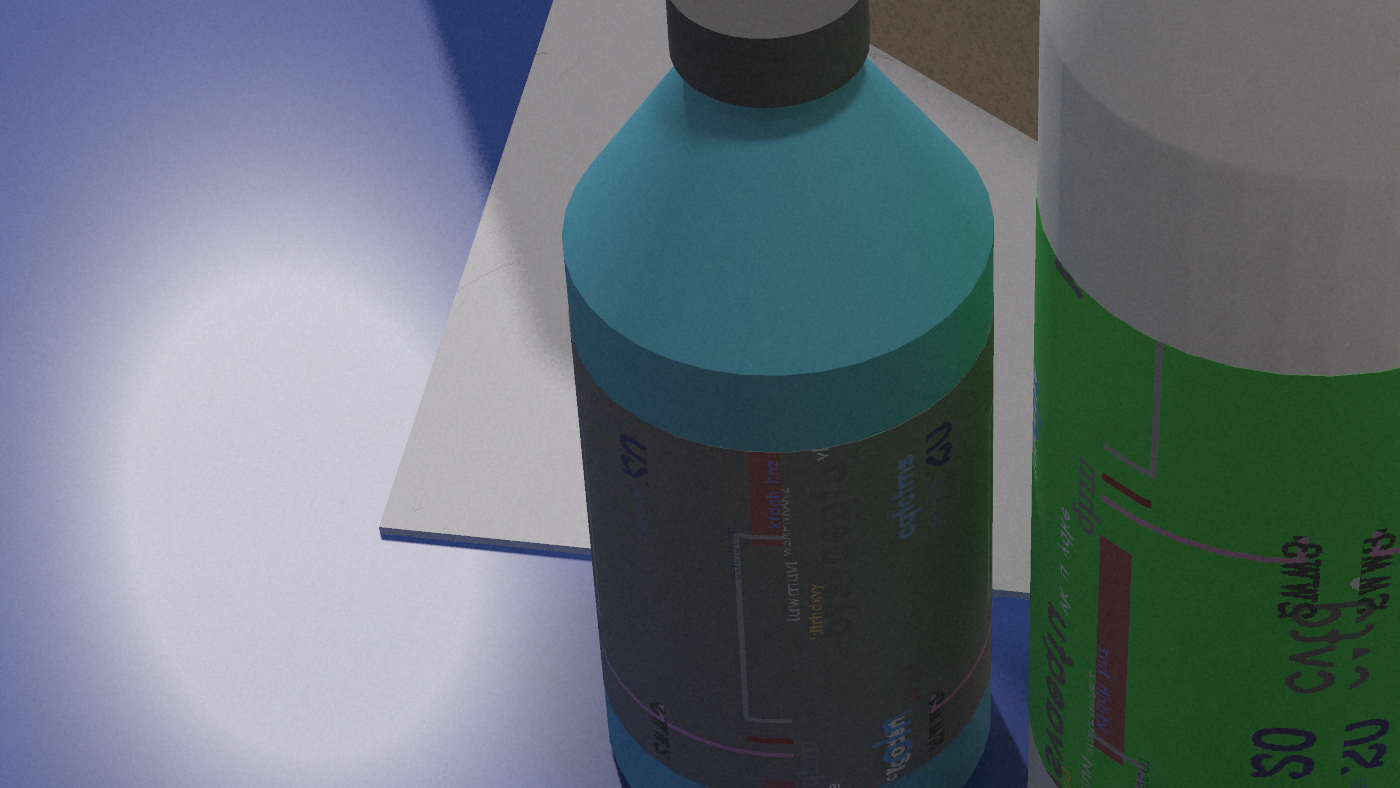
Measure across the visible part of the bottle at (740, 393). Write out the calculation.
Physical span ≈ 6.6 cm
Edge pixels: (576, 393), (993, 393)
Apparent span = 993 − 576 = 417 px
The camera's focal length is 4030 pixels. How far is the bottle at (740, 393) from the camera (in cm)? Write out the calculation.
Depth = focal length × physical span ÷ apparent span = 4030 × 6.6 ÷ 417 = 63.8 cm
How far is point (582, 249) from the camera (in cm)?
61.7
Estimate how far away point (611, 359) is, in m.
0.615
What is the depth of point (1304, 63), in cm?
51.5
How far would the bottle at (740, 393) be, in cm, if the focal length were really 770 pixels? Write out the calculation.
Depth = focal length × physical span ÷ apparent span = 770 × 6.6 ÷ 417 = 12.2 cm
